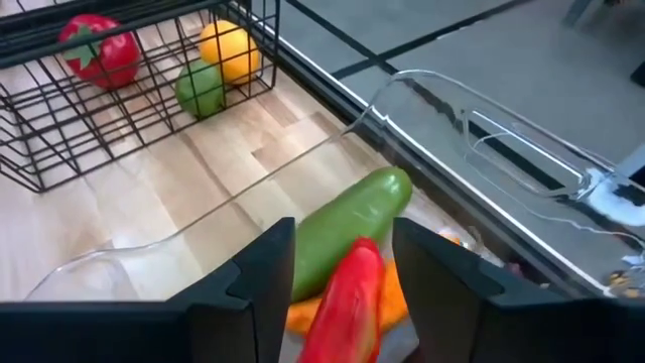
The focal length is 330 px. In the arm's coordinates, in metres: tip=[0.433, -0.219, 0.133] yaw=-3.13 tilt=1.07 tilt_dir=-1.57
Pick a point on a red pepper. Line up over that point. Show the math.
Red pepper: at (347, 301)
Going straight down, the gripper lands at: (338, 316)
Gap right in the picture ≈ 0.005 m
Gap up in the picture ≈ 0.008 m
Picture right, in the arm's axes = (cos(yaw), sin(yaw)) = (cos(-3.13), sin(-3.13)) = (-1.000, -0.012)
Picture up, in the arm's axes = (-sin(yaw), cos(yaw)) = (0.012, -1.000)
Move = gap right × picture right + gap up × picture up = 0.005 × (-1.000, -0.012) + 0.008 × (0.012, -1.000) = (-0.005, -0.008) m
New position = tip + move = (0.433, -0.219) + (-0.005, -0.008) = (0.428, -0.227) m
Length of the move = √((-0.005)² + (-0.008)²) = 0.009 m
Lined up before the move (within 0.02 m)? 0.009 < 0.02, so yes
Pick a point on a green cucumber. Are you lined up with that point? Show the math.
Green cucumber: at (347, 227)
Going straight down, the gripper lands at: (338, 316)
Gap right in the picture ≈ 0.008 m
Gap up in the picture ≈ 0.058 m
Picture right, in the arm's axes = (cos(yaw), sin(yaw)) = (cos(-3.13), sin(-3.13)) = (-1.000, -0.012)
Picture up, in the arm's axes = (-sin(yaw), cos(yaw)) = (0.012, -1.000)
Move = gap right × picture right + gap up × picture up = 0.008 × (-1.000, -0.012) + 0.058 × (0.012, -1.000) = (-0.007, -0.058) m
New position = tip + move = (0.433, -0.219) + (-0.007, -0.058) = (0.426, -0.277) m
Length of the move = √((-0.007)² + (-0.058)²) = 0.058 m
Lined up (within 0.02 m)? 0.058 ≥ 0.02, so no
